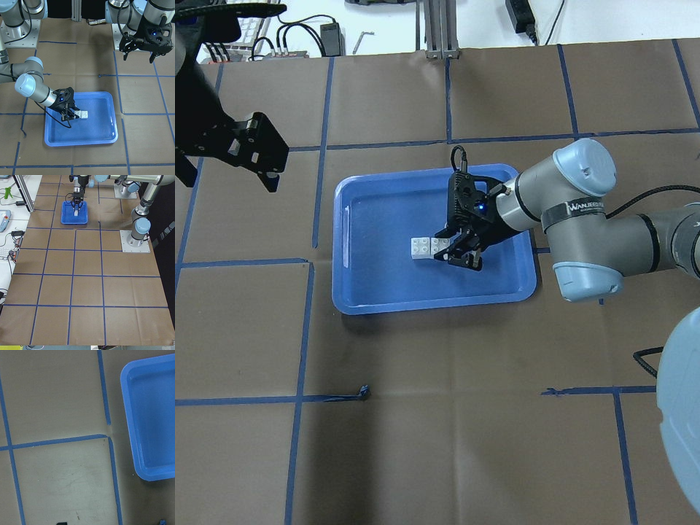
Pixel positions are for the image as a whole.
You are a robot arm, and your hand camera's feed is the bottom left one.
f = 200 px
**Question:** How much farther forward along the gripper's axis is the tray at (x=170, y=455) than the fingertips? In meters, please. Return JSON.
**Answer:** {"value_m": 0.323}

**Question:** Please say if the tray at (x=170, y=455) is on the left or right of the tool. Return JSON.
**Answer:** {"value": "right"}

